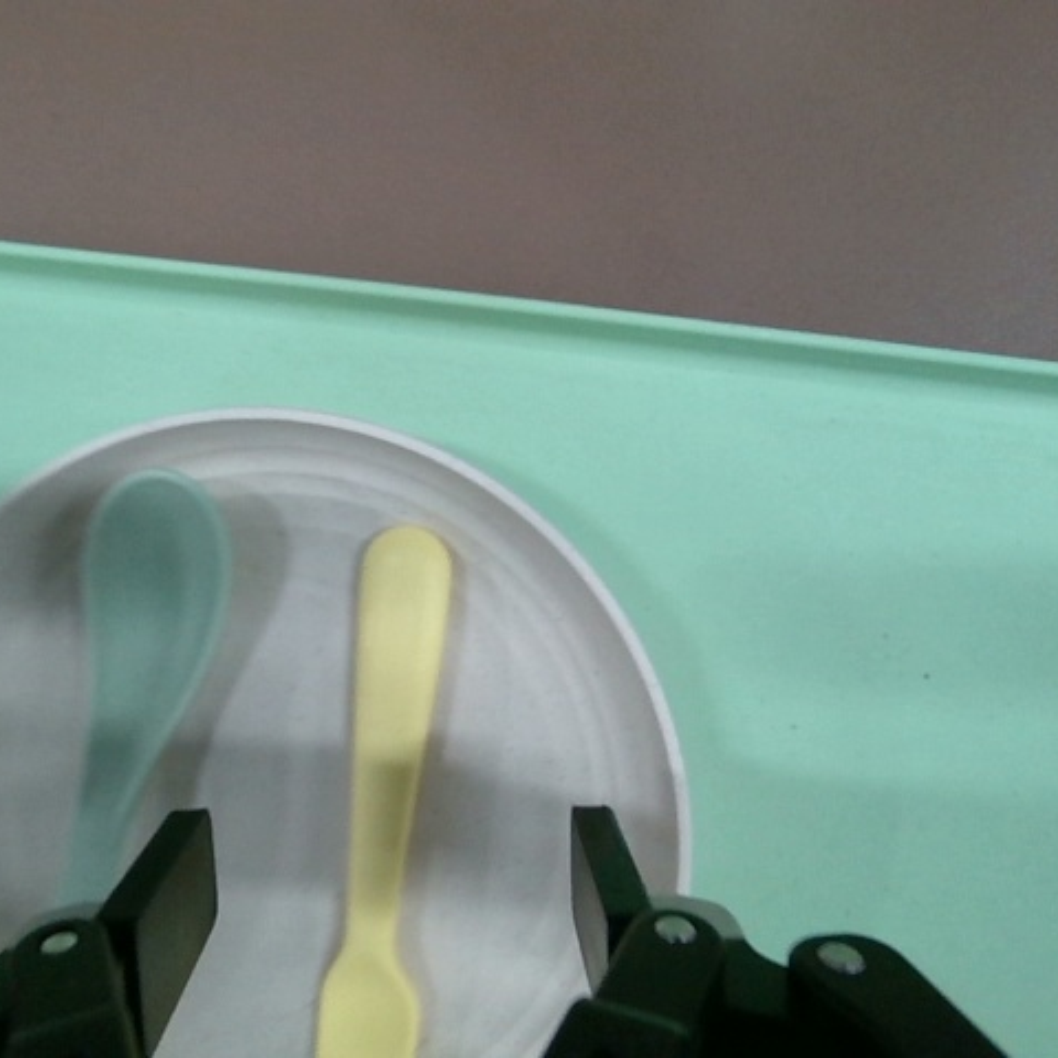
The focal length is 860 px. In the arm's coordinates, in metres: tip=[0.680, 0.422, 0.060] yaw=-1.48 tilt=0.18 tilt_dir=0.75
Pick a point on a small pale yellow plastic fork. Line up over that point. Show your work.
Small pale yellow plastic fork: pixel (406, 578)
Spot straight below the gripper: (424, 777)
Error right in the image ≈ -0.004 m
Error up in the image ≈ 0.050 m
Image right, in the arm's axes = (cos(yaw), sin(yaw)) = (cos(-1.48), sin(-1.48)) = (0.091, -0.996)
Image up, in the arm's axes = (-sin(yaw), cos(yaw)) = (0.996, 0.091)
Move = error right × image right + error up × image up = -0.004 × (0.091, -0.996) + 0.050 × (0.996, 0.091) = (0.049, 0.009) m
Goal = tip + move = (0.680, 0.422) + (0.049, 0.009) = (0.729, 0.431) m
Distance to move = √(0.049² + 0.009²) = 0.050 m
Lined up before the move (within 0.02 m)? 0.050 ≥ 0.02, so no
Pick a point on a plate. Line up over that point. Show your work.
Plate: pixel (554, 715)
Spot straight below the gripper: (424, 777)
Error right in the image ≈ 0.033 m
Error up in the image ≈ 0.015 m
Image right, in the arm's axes = (cos(yaw), sin(yaw)) = (cos(-1.48), sin(-1.48)) = (0.091, -0.996)
Image up, in the arm's axes = (-sin(yaw), cos(yaw)) = (0.996, 0.091)
Move = error right × image right + error up × image up = 0.033 × (0.091, -0.996) + 0.015 × (0.996, 0.091) = (0.018, -0.032) m
Goal = tip + move = (0.680, 0.422) + (0.018, -0.032) = (0.698, 0.390) m
Distance to move = √(0.018² + (-0.032)²) = 0.037 m
Lined up before the move (within 0.02 m)? 0.037 ≥ 0.02, so no
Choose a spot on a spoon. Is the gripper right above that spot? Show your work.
Spoon: pixel (157, 556)
Spot straight below the gripper: (424, 777)
Error right in the image ≈ -0.063 m
Error up in the image ≈ 0.056 m
Image right, in the arm's axes = (cos(yaw), sin(yaw)) = (cos(-1.48), sin(-1.48)) = (0.091, -0.996)
Image up, in the arm's axes = (-sin(yaw), cos(yaw)) = (0.996, 0.091)
Move = error right × image right + error up × image up = -0.063 × (0.091, -0.996) + 0.056 × (0.996, 0.091) = (0.050, 0.068) m
Goal = tip + move = (0.680, 0.422) + (0.050, 0.068) = (0.730, 0.490) m
Distance to move = √(0.050² + 0.068²) = 0.084 m
Lined up (within 0.02 m)? 0.084 ≥ 0.02, so no
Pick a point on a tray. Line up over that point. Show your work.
Tray: pixel (871, 552)
Spot straight below the gripper: (424, 777)
Error right in the image ≈ 0.110 m
Error up in the image ≈ 0.055 m
Image right, in the arm's axes = (cos(yaw), sin(yaw)) = (cos(-1.48), sin(-1.48)) = (0.091, -0.996)
Image up, in the arm's axes = (-sin(yaw), cos(yaw)) = (0.996, 0.091)
Move = error right × image right + error up × image up = 0.110 × (0.091, -0.996) + 0.055 × (0.996, 0.091) = (0.065, -0.105) m
Goal = tip + move = (0.680, 0.422) + (0.065, -0.105) = (0.745, 0.317) m
Distance to move = √(0.065² + (-0.105)²) = 0.123 m
Lined up before the move (within 0.02 m)? 0.123 ≥ 0.02, so no
